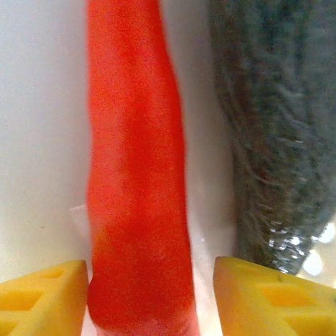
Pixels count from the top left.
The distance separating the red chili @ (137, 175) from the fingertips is 4.1 cm.
